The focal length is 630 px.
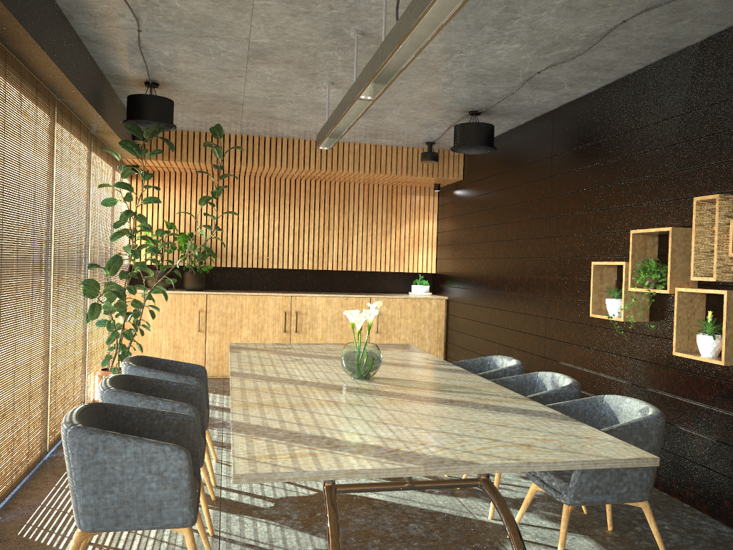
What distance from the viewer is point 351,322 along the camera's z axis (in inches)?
176

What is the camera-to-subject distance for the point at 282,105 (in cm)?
714

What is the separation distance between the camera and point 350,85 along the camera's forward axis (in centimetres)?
626

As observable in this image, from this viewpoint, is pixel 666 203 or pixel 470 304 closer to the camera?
pixel 666 203

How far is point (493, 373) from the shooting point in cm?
531

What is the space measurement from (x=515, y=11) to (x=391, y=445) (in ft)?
10.2

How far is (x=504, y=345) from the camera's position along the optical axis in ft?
26.2

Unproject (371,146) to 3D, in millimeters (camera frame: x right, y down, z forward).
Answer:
(78, -1868, 9227)

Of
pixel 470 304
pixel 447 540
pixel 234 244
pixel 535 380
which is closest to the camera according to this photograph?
pixel 447 540

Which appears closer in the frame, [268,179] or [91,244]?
[91,244]

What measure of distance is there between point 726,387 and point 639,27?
2.63m

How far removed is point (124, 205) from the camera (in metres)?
9.05

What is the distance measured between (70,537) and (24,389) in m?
1.37

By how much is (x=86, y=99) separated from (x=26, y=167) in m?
1.04

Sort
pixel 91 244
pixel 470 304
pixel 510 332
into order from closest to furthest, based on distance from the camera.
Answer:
1. pixel 91 244
2. pixel 510 332
3. pixel 470 304

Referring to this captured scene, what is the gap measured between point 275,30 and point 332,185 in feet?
17.8

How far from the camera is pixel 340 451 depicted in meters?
2.69

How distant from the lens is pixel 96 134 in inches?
273

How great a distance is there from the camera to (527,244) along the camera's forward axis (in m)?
7.44

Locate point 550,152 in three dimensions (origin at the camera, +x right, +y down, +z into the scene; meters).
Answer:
(2.02, -1.35, 6.96)

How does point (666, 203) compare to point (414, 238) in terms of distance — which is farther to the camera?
point (414, 238)

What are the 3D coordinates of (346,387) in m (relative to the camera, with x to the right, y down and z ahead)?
(-0.13, 0.73, 4.11)

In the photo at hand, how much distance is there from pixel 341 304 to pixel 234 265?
1.80m
